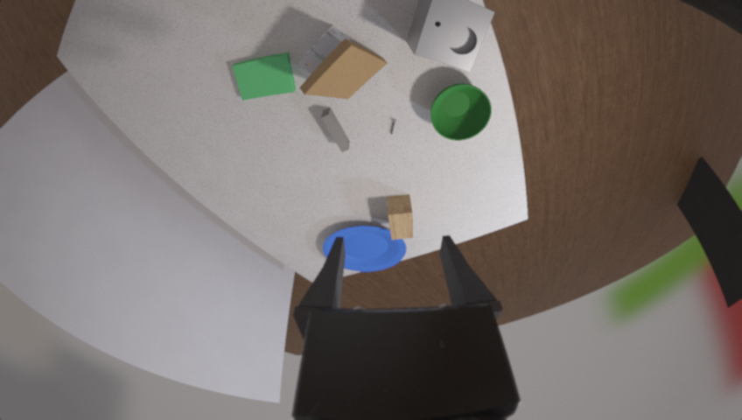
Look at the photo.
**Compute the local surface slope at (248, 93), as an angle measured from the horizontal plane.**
0 deg.

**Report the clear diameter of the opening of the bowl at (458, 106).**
8 centimetres.

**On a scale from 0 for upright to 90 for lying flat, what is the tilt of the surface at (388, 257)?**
69 deg.

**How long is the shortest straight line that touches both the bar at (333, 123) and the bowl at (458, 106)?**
12 centimetres.

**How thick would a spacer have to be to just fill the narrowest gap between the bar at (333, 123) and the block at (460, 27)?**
13 centimetres.

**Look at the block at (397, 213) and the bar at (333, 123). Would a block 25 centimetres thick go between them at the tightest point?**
No.

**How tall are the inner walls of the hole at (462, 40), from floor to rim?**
1 centimetre.

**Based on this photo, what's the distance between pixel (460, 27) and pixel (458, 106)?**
13 centimetres.

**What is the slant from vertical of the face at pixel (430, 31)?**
90 deg.

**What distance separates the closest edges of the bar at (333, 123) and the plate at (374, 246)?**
18 centimetres.

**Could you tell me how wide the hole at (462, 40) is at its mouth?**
3 centimetres.

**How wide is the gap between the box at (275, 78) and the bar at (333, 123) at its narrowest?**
5 centimetres.

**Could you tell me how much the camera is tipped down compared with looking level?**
42 deg.

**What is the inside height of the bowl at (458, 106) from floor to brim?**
3 centimetres.

